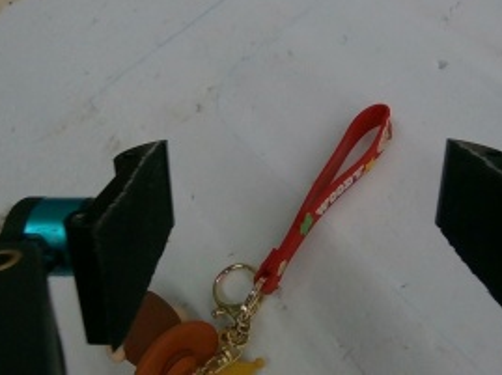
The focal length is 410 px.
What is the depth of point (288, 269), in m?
0.192
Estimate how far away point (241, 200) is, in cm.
21.1
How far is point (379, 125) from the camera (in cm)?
21.7
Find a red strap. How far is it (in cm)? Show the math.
Position in the image: (331, 187)
Edges: (266, 294), (386, 107)
Size in the image = √((386 − 266)² + (294 − 107)²) = 222 px
True size ≈ 11.1 cm
Depth = focal length × true size / size in the image = 410 × 11.1 / 222 = 20.5 cm
